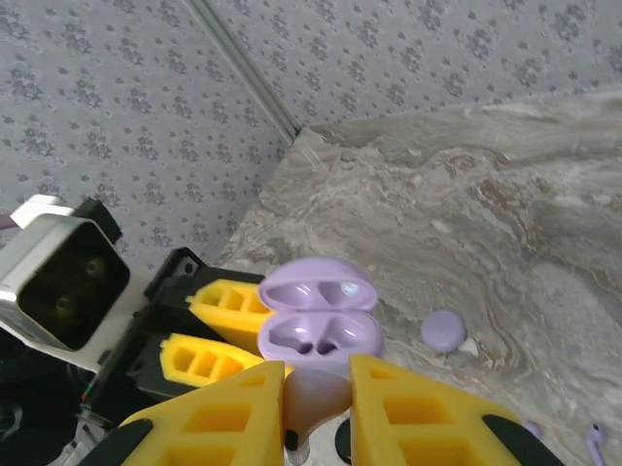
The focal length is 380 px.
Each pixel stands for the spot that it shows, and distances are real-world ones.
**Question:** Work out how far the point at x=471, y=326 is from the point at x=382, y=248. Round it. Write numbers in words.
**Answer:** seven inches

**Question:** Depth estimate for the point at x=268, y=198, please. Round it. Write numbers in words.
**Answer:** thirty-two inches

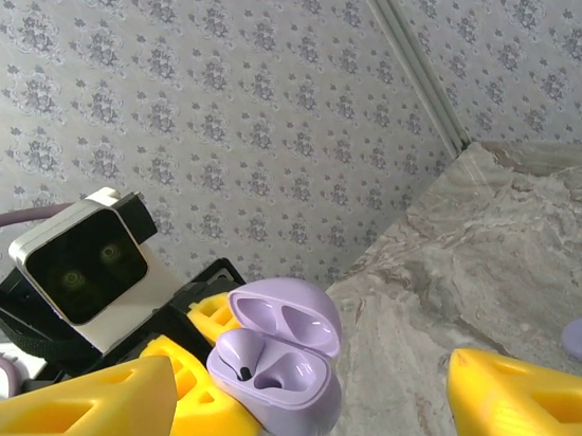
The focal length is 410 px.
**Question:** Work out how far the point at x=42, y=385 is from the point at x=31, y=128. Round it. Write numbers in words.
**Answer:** eighteen inches

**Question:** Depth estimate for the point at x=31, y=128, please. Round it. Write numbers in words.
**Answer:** twenty-five inches

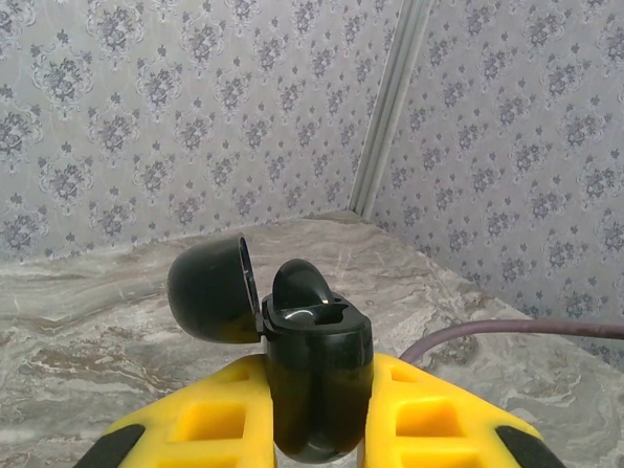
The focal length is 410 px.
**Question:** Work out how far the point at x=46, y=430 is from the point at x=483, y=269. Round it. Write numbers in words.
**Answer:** twenty-eight inches

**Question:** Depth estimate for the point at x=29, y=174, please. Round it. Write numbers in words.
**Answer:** twenty inches

